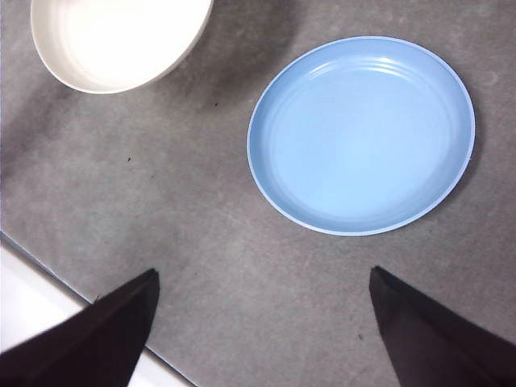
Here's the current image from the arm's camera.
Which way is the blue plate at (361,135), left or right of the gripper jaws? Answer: right
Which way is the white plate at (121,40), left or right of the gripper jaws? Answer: left
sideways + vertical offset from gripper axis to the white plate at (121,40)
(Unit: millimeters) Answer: left 149 mm, then up 82 mm
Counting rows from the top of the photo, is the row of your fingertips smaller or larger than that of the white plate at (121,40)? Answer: larger
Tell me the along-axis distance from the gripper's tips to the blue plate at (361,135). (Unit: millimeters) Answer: 241 mm
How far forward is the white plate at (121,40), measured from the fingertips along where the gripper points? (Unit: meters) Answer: 0.308 m
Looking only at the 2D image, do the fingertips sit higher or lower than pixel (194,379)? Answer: higher
